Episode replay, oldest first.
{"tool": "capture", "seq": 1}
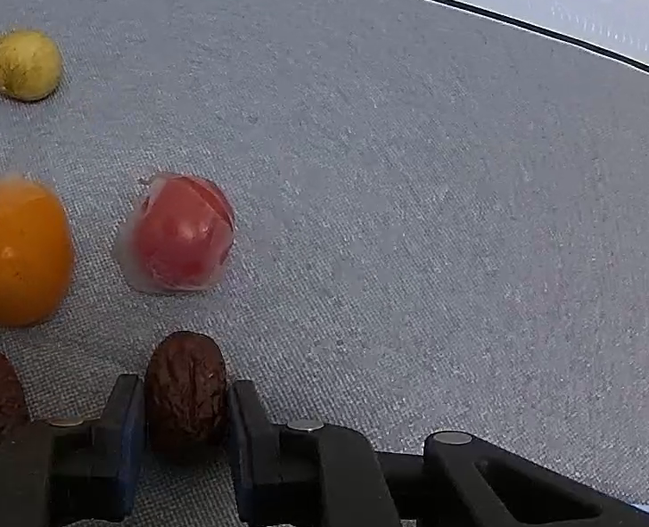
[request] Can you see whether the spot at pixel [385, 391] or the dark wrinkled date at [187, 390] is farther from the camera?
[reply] The spot at pixel [385, 391]
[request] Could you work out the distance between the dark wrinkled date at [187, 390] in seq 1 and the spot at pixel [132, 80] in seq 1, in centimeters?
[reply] 13.9cm
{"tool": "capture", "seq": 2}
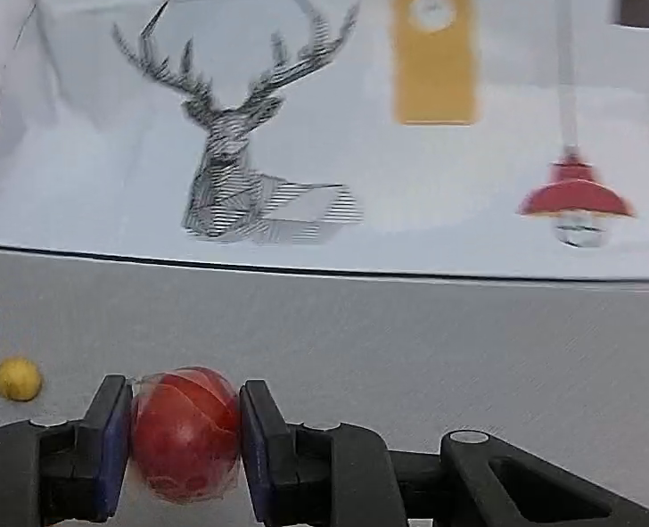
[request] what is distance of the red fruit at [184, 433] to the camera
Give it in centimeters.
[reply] 12.6cm
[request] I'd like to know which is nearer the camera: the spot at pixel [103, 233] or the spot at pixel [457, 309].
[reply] The spot at pixel [457, 309]
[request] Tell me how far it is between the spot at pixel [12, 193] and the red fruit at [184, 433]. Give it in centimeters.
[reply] 41.5cm
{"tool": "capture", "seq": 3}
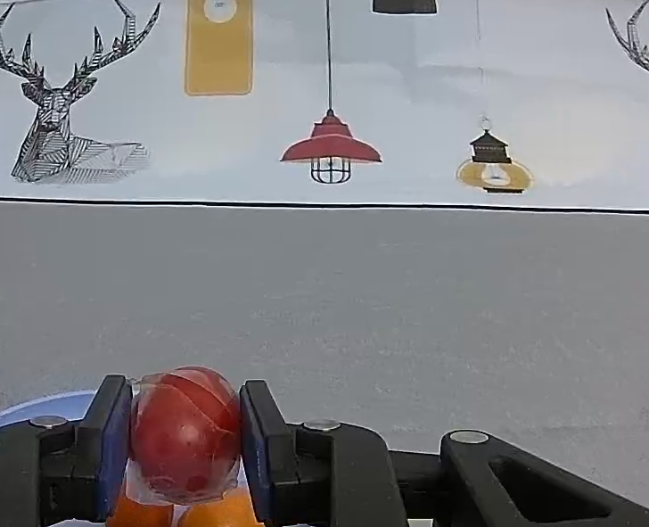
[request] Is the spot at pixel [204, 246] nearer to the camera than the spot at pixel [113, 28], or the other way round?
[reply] The spot at pixel [204, 246]
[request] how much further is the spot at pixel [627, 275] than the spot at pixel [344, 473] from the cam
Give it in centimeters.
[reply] 35.9cm
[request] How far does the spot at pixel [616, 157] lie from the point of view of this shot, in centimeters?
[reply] 55.1cm
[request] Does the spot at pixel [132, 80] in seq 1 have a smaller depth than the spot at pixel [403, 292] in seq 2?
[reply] Yes
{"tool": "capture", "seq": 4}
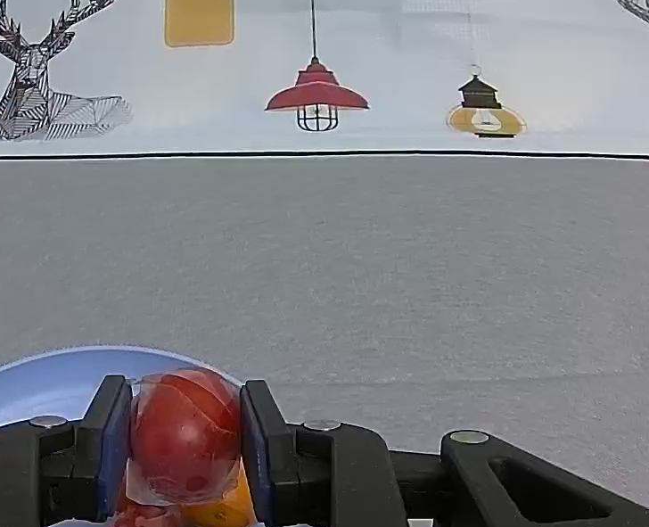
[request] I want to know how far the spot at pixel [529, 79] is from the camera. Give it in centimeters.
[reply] 54.3cm
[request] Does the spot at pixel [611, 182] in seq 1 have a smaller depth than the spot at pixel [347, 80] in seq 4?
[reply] Yes
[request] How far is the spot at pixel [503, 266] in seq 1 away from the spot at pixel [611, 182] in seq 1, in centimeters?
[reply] 6.6cm
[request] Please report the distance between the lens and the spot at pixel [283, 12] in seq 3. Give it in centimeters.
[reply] 56.2cm
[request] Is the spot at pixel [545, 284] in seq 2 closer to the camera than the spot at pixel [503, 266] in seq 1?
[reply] No
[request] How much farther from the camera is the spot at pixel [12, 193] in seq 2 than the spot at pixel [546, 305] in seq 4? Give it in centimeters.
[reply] 9.7cm
